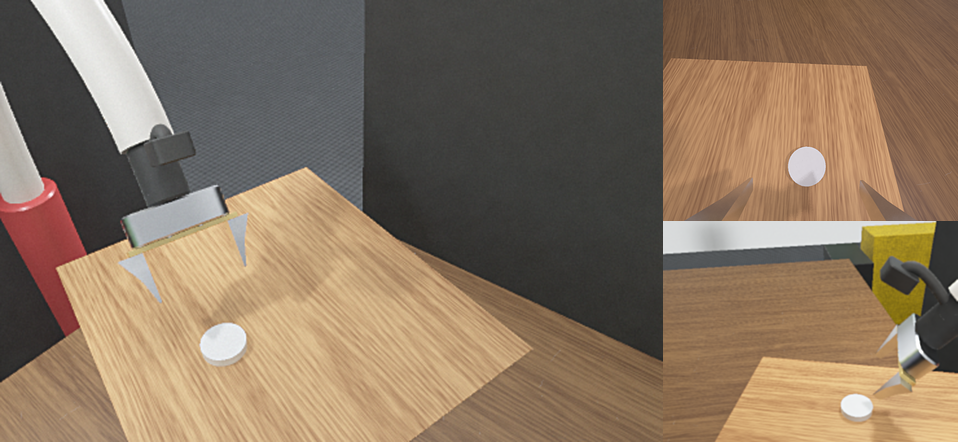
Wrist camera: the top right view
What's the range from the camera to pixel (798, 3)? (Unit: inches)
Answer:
Approximately 17.1 inches.
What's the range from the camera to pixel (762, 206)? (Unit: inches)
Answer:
Approximately 7.3 inches.
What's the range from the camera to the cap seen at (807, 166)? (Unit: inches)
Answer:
Approximately 7.9 inches.
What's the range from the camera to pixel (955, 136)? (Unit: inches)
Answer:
Approximately 9.8 inches.
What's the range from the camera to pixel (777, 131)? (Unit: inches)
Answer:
Approximately 9.3 inches.
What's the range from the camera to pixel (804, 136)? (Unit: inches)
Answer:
Approximately 9.2 inches.
